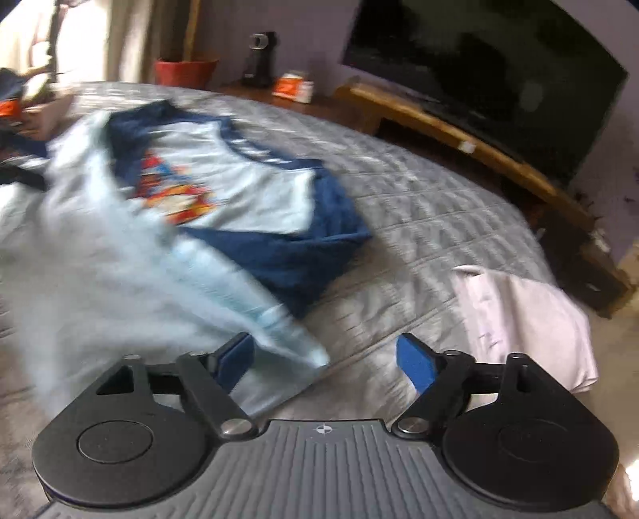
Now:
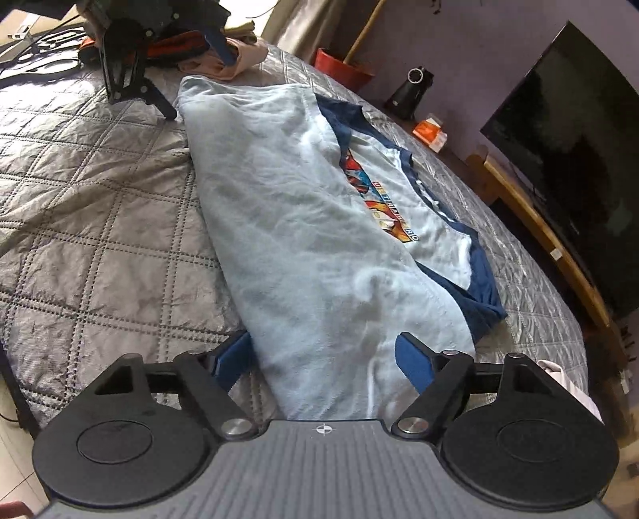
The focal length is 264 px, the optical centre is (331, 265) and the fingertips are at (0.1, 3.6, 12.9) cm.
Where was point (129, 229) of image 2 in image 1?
out of view
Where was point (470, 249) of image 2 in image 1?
[313, 182]
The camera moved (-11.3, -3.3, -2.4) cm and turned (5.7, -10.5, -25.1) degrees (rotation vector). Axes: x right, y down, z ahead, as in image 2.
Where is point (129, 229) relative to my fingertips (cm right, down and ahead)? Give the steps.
In image 1: out of view, so can't triangulate
Estimated depth ≈ 13.6 cm
Right of the camera ≈ -13.4 cm
Down from the camera ≈ -2.4 cm
Offset = (right, down, depth) - fingertips = (-13.4, -2.4, 13.6) - (0.1, 3.6, 12.9) = (-13.5, -6.0, 0.7) cm
Between the fingers? no
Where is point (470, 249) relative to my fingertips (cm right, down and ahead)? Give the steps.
In image 1: (313, 182)
Lens distortion: too large to triangulate
Estimated depth ≈ 29.7 cm
Right of the camera ≈ 17.5 cm
Down from the camera ≈ -2.0 cm
Offset = (right, down, depth) - fingertips = (17.5, -2.0, 29.7) - (0.1, 3.6, 12.9) = (17.4, -5.6, 16.8) cm
Between the fingers? no
